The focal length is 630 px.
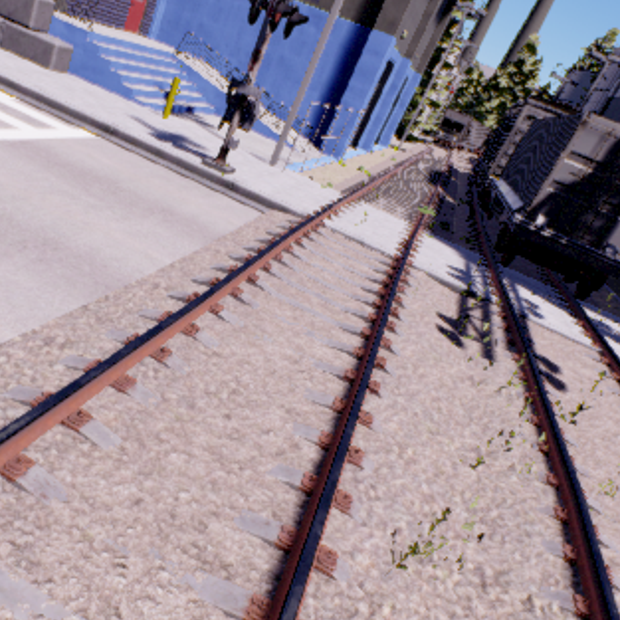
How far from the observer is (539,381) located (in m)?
10.0

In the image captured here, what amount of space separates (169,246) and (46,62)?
12.6 metres

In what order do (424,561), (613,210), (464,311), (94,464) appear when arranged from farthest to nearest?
(613,210) → (464,311) → (424,561) → (94,464)

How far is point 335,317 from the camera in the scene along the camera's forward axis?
9.45 metres

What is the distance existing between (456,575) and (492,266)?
13407mm

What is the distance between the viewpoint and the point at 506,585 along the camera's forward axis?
5462 millimetres

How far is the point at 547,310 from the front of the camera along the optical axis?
1595 centimetres

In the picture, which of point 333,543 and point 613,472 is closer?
point 333,543

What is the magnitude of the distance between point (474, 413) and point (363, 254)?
5.67 m

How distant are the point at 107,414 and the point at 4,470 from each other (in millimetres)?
1171

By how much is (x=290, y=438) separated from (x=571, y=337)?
9957mm

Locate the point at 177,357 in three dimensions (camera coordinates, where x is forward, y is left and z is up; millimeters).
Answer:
(6187, 1349, -485)

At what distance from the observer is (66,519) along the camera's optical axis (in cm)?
369

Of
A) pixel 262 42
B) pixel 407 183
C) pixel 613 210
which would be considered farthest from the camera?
pixel 407 183

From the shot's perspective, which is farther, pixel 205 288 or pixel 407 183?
pixel 407 183

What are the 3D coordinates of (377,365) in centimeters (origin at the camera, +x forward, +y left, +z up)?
(829, -79, -73)

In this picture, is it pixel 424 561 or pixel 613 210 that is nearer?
pixel 424 561

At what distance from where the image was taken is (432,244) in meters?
17.8

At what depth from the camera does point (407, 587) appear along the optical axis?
474 centimetres

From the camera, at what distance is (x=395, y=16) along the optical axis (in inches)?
1047

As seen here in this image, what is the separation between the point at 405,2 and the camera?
26.4 meters

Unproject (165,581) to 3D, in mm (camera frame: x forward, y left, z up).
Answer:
(3642, 879, -1648)

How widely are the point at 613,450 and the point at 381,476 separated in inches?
193
